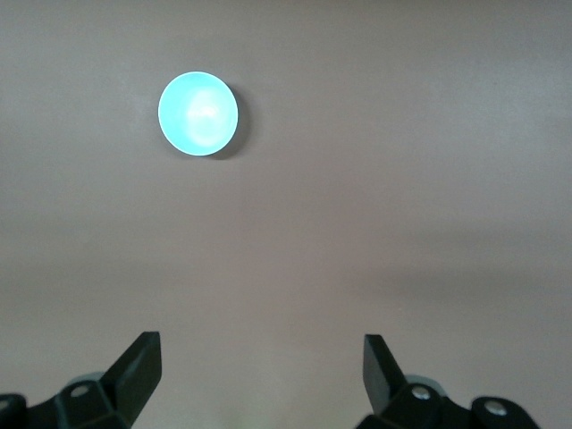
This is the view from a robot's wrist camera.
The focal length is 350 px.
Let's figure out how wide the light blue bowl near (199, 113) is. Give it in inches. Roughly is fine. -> 5
